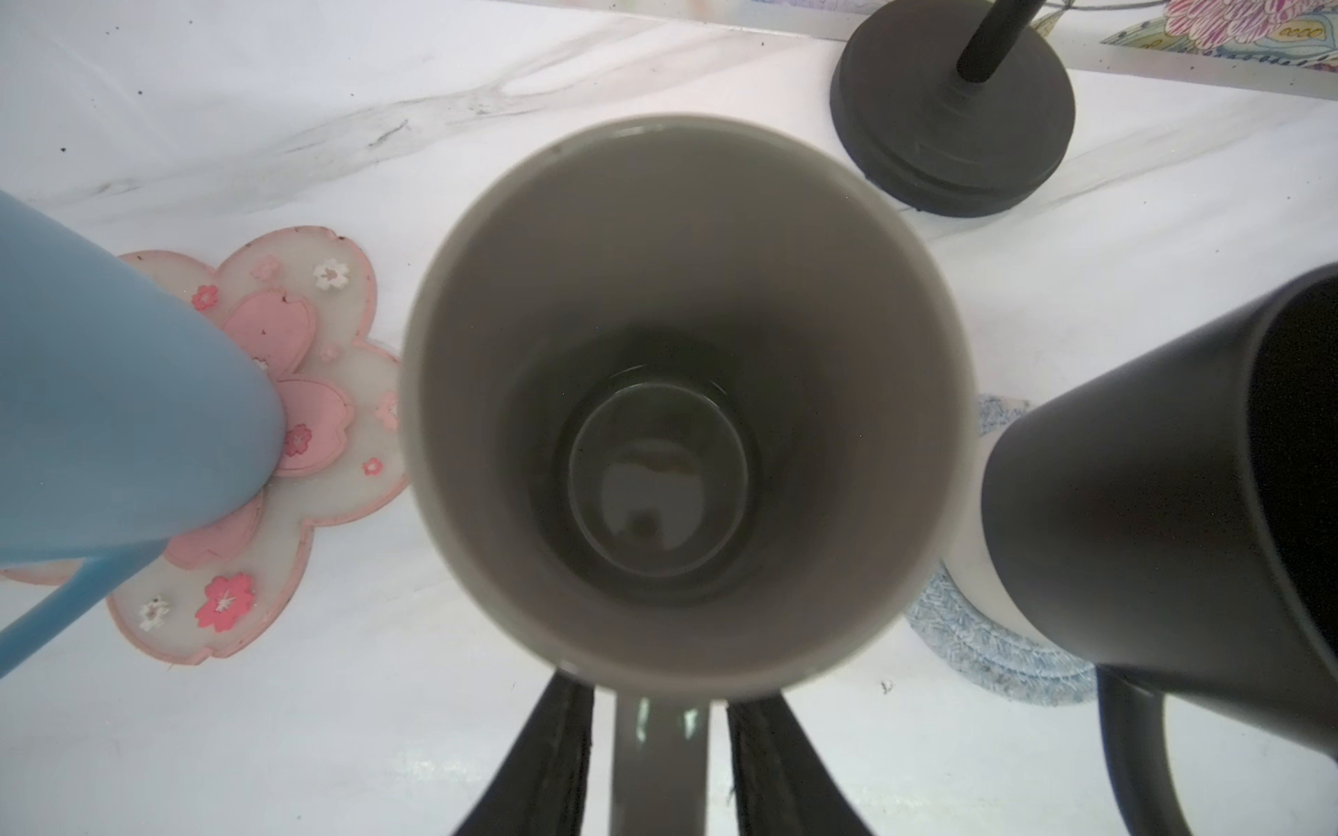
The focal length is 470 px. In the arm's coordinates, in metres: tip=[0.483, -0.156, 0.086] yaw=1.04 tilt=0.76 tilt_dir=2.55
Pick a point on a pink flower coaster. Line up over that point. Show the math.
Pink flower coaster: pixel (318, 405)
Spot straight below the gripper: (646, 626)
Gap right in the image ~ -0.125 m
Gap up in the image ~ 0.075 m
Image right, in the arm's axes = (cos(yaw), sin(yaw)) = (cos(1.04), sin(1.04)) = (0.506, 0.862)
Image up, in the arm's axes = (-sin(yaw), cos(yaw)) = (-0.862, 0.506)
Move = gap right * image right + gap up * image up = -0.125 * (0.506, 0.862) + 0.075 * (-0.862, 0.506) = (-0.128, -0.070) m
New position = tip + move = (0.483, -0.156) + (-0.128, -0.070) = (0.355, -0.226) m
Distance to move = sqrt((-0.128)**2 + (-0.070)**2) = 0.146 m
Lined up to begin with (within 0.02 m)? 0.146 >= 0.02, so no
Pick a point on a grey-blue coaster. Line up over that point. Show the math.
Grey-blue coaster: pixel (977, 653)
Spot straight below the gripper: (646, 626)
Gap right in the image ~ 0.118 m
Gap up in the image ~ -0.011 m
Image right, in the arm's axes = (cos(yaw), sin(yaw)) = (cos(1.04), sin(1.04)) = (0.506, 0.862)
Image up, in the arm's axes = (-sin(yaw), cos(yaw)) = (-0.862, 0.506)
Move = gap right * image right + gap up * image up = 0.118 * (0.506, 0.862) + (-0.011) * (-0.862, 0.506) = (0.069, 0.096) m
New position = tip + move = (0.483, -0.156) + (0.069, 0.096) = (0.552, -0.060) m
Distance to move = sqrt(0.069**2 + 0.096**2) = 0.118 m
Lined up to begin with (within 0.02 m)? 0.118 >= 0.02, so no
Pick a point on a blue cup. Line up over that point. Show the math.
Blue cup: pixel (109, 405)
Spot straight below the gripper: (646, 626)
Gap right in the image ~ -0.124 m
Gap up in the image ~ 0.054 m
Image right, in the arm's axes = (cos(yaw), sin(yaw)) = (cos(1.04), sin(1.04)) = (0.506, 0.862)
Image up, in the arm's axes = (-sin(yaw), cos(yaw)) = (-0.862, 0.506)
Move = gap right * image right + gap up * image up = -0.124 * (0.506, 0.862) + 0.054 * (-0.862, 0.506) = (-0.109, -0.080) m
New position = tip + move = (0.483, -0.156) + (-0.109, -0.080) = (0.374, -0.236) m
Distance to move = sqrt((-0.109)**2 + (-0.080)**2) = 0.135 m
Lined up to begin with (within 0.02 m)? 0.135 >= 0.02, so no
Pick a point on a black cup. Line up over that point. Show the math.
Black cup: pixel (1158, 492)
Spot straight below the gripper: (646, 626)
Gap right in the image ~ 0.097 m
Gap up in the image ~ 0.031 m
Image right, in the arm's axes = (cos(yaw), sin(yaw)) = (cos(1.04), sin(1.04)) = (0.506, 0.862)
Image up, in the arm's axes = (-sin(yaw), cos(yaw)) = (-0.862, 0.506)
Move = gap right * image right + gap up * image up = 0.097 * (0.506, 0.862) + 0.031 * (-0.862, 0.506) = (0.022, 0.099) m
New position = tip + move = (0.483, -0.156) + (0.022, 0.099) = (0.505, -0.057) m
Distance to move = sqrt(0.022**2 + 0.099**2) = 0.101 m
Lined up to begin with (within 0.02 m)? 0.101 >= 0.02, so no
